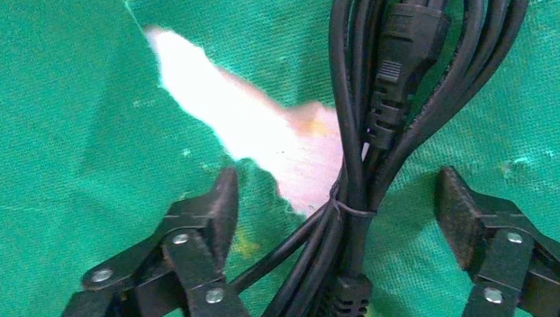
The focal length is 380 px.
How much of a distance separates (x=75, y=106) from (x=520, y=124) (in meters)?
0.175

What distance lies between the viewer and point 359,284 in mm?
137

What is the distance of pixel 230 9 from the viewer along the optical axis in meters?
0.143

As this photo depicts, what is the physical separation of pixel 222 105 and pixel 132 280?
7.6 cm

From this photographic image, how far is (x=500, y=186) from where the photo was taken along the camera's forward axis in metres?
0.151

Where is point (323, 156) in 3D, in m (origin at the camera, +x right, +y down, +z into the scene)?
(0.018, -0.001, 0.154)

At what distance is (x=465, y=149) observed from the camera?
148 mm

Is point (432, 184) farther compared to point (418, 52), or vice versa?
point (432, 184)

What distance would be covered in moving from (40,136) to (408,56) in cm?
14.9

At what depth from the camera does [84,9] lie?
0.150 meters

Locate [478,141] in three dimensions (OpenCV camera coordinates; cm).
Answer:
(7.8, -0.7, 14.7)

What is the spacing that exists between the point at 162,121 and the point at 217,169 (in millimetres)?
30

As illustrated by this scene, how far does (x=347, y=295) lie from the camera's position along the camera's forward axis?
0.136m

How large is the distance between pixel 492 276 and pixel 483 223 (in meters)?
0.026

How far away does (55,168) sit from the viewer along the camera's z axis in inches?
6.82

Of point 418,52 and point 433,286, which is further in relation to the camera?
point 433,286

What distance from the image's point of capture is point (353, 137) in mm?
124

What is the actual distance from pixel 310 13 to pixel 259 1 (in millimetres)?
19

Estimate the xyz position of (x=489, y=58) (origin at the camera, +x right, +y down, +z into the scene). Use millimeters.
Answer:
(64, -30, 114)

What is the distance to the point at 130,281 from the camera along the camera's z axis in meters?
0.102
